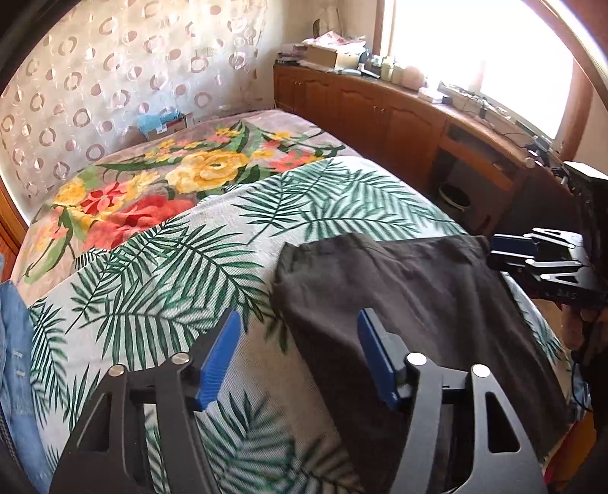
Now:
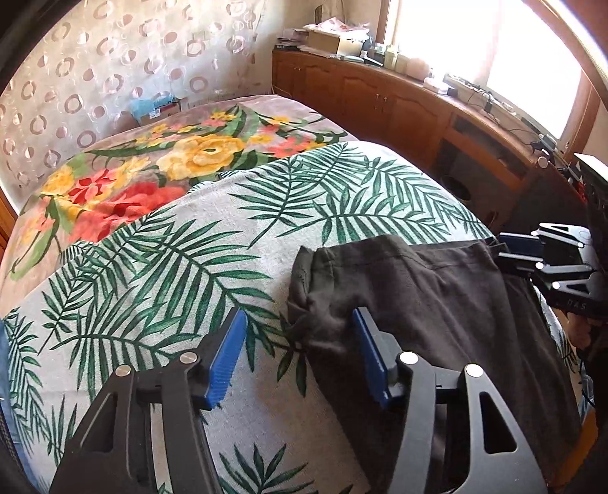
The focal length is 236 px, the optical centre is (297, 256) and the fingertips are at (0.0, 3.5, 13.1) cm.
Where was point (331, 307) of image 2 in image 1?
[307, 285]
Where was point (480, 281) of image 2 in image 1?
[444, 270]
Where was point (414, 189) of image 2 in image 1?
[389, 195]
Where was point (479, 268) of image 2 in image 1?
[445, 260]
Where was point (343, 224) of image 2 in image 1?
[323, 226]
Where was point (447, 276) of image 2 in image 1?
[410, 265]
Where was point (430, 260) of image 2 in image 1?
[396, 252]
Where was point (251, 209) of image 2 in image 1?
[249, 216]
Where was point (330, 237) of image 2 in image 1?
[311, 236]
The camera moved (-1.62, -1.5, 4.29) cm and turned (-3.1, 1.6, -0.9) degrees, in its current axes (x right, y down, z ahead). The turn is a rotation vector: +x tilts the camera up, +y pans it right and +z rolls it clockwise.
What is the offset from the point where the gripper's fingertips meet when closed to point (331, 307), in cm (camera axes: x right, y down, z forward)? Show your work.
Match in image 1: (307, 285)
Lens distortion: small
With the camera's turn undone = (307, 285) rotated by (3.1, -1.6, 0.9) degrees = (300, 272)
Shift in y = 272 - 307 = -35 px
Pixels from centre = 272 - 256 = 16 px
Depth = (focal length * move down - pixels from centre * move ahead) / shift = (236 * (-1.5) - 16 * 4.29) / (-35) = (-354 - 68.64) / (-35) = -422.64 / (-35) = 12.1 cm
Right of the camera = (x - centre x) * depth / focal length = (331 - 297) * 12.1 / 236 = 1.7 cm
Down from the camera = (y - centre y) * depth / focal length = (307 - 256) * 12.1 / 236 = 2.6 cm
From the fingertips = (right, down, depth) - fingertips = (1.7, 2.6, 12.1) - (0.0, 3.5, 13.1) = (1.7, -0.9, -1.0) cm
If I closed now, would that point be between the fingertips? maybe
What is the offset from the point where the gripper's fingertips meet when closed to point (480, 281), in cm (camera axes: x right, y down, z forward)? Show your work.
Match in image 1: (444, 270)
Lens distortion: too large to triangulate
Estimated depth ~ 13.7 cm
Right of the camera ~ 13.7 cm
Down from the camera ~ 1.9 cm
From the fingertips = (right, down, depth) - fingertips = (13.7, 1.9, 13.7) - (0.0, 3.5, 13.1) = (13.7, -1.6, 0.6) cm
If I closed now, would that point be between the fingertips? no
